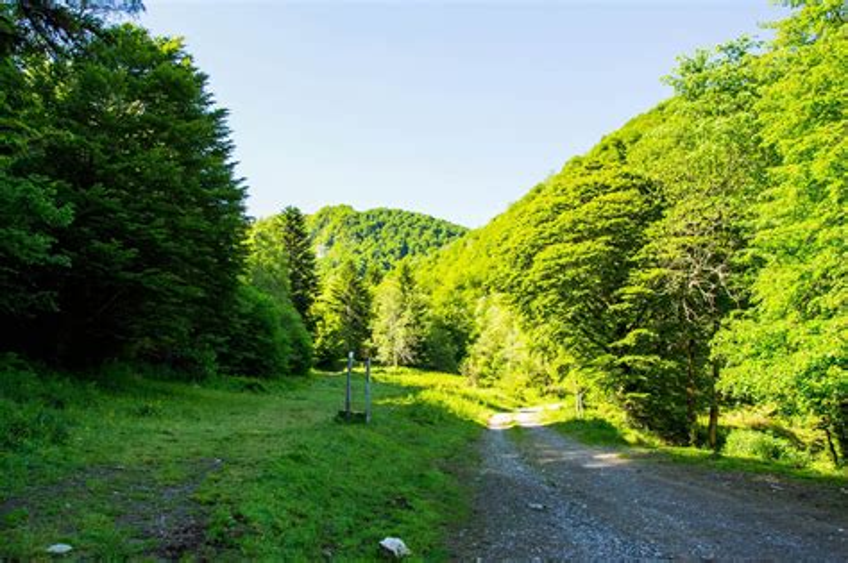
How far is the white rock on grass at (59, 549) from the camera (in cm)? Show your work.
Edge pixels: (46, 549), (73, 549)
Real size ~ 29.5 cm
Size in the image = 73 - 46 = 27 px
Focal length ~ 500 px
Distance = focal length * real size / size in the image = 500 * 29.5 / 27 = 546.3 cm
